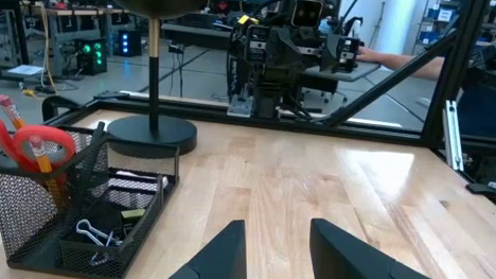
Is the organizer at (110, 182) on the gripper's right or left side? left
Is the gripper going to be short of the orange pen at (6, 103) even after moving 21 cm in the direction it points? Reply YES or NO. NO.
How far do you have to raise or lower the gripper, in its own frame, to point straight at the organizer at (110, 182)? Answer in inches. down 3.4
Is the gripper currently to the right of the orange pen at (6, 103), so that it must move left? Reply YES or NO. YES.
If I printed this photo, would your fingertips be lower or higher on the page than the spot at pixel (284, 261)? Higher.
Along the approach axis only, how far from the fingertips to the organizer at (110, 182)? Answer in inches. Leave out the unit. 9.8
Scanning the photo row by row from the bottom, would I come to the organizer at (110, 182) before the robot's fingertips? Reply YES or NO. NO.
